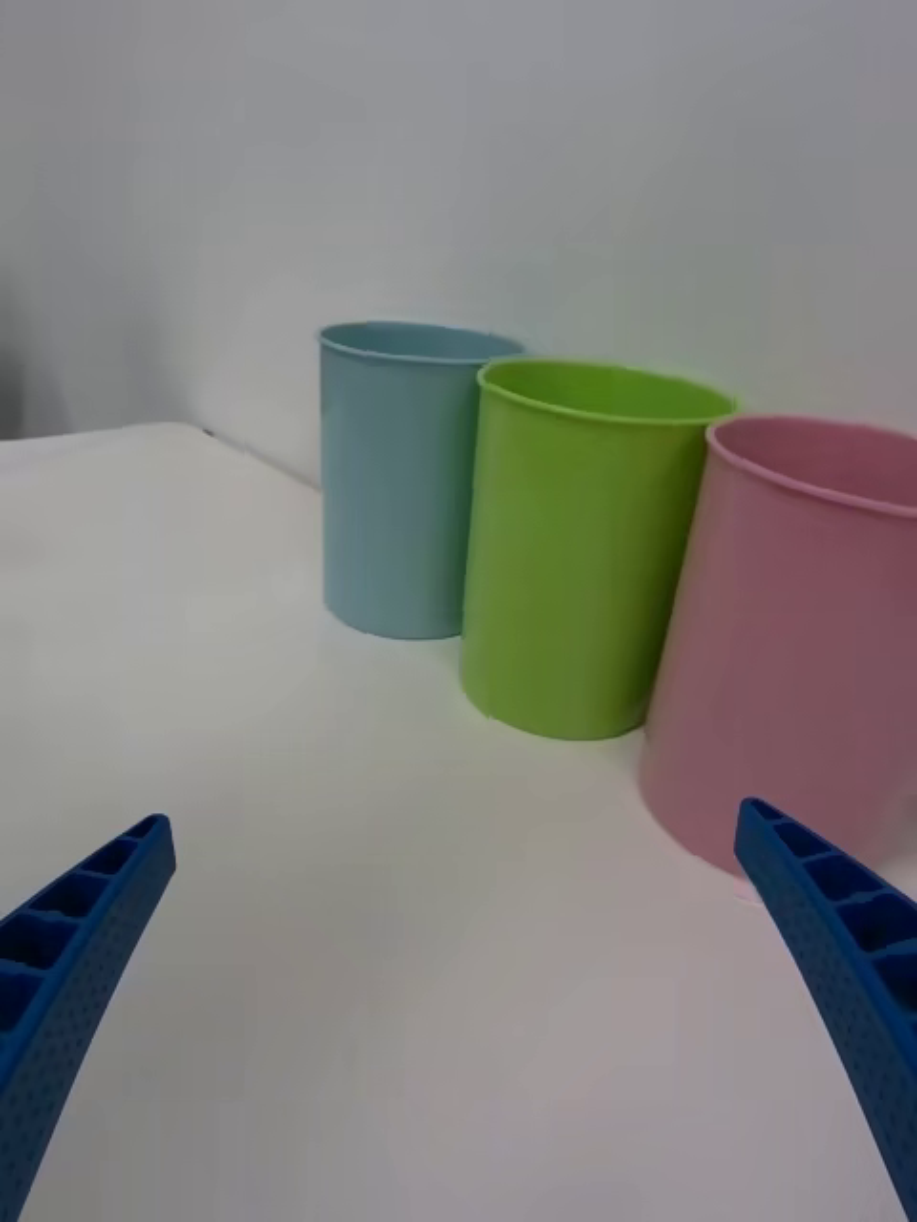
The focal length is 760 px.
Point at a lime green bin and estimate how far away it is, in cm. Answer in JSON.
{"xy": [581, 516], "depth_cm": 43.8}
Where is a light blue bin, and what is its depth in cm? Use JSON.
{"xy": [400, 426], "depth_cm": 52.9}
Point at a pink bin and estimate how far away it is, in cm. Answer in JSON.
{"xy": [791, 642], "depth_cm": 35.4}
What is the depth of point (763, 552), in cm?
35.0
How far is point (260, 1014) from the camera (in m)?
0.323
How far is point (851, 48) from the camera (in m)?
0.403
